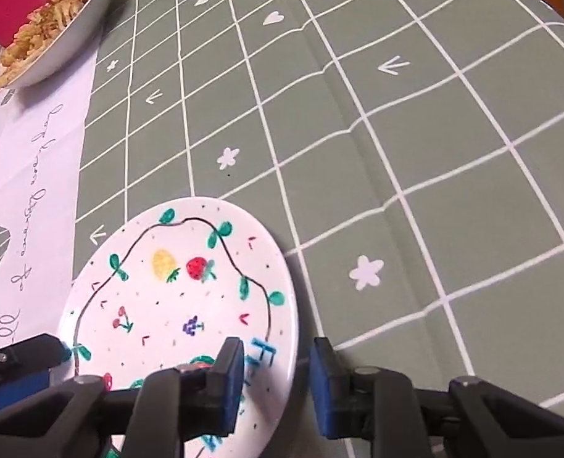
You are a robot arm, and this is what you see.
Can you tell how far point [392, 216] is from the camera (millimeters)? 179 millimeters
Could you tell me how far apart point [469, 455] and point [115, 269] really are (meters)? 0.207 meters
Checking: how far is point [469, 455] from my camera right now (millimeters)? 68 millimeters
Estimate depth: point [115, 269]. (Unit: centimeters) 23.5 centimeters
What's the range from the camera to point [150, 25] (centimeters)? 37.9 centimeters
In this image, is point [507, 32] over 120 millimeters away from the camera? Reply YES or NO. YES
